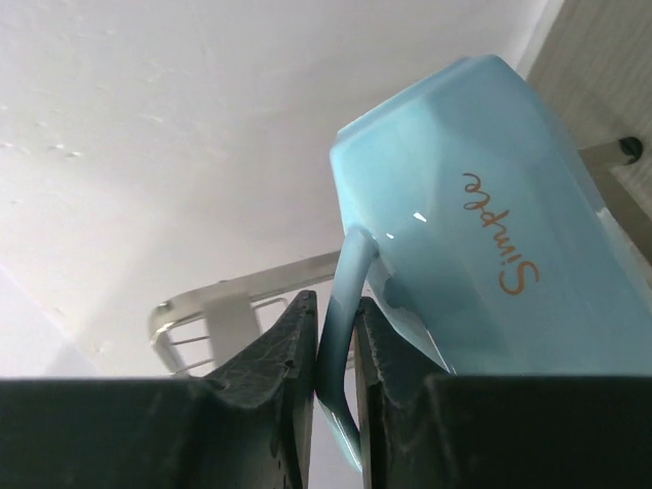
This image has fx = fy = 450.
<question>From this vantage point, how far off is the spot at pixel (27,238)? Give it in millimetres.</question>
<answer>493</answer>
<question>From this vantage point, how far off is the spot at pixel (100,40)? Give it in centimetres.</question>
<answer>34.7</answer>
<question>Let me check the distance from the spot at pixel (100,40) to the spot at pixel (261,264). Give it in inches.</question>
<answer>14.5</answer>
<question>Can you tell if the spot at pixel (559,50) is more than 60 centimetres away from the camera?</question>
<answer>nope</answer>
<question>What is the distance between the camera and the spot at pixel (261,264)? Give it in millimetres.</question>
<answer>655</answer>
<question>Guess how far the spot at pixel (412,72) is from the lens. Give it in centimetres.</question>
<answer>44.8</answer>
